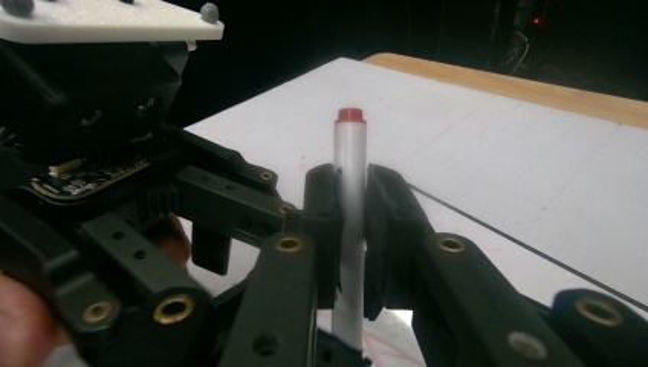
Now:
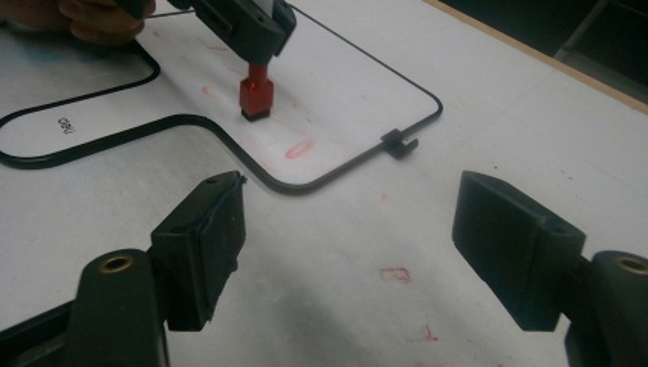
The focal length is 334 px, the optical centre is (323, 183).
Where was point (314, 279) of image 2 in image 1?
out of view
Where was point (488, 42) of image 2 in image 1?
out of view
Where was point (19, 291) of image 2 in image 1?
out of view
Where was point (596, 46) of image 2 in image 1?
out of view
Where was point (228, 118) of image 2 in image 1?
out of view
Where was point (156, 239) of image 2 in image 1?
on the gripper
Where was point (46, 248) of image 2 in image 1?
out of view
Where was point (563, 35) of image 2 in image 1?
out of view
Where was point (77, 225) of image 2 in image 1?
out of view
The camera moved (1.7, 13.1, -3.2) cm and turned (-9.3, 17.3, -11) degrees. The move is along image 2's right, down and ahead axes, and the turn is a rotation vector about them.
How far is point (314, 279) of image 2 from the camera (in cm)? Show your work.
Same point in image 1: out of view, so can't triangulate
Depth by eye ≈ 14.0 cm
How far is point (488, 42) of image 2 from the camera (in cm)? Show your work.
Same point in image 1: out of view, so can't triangulate
Depth by eye ≈ 37.6 cm
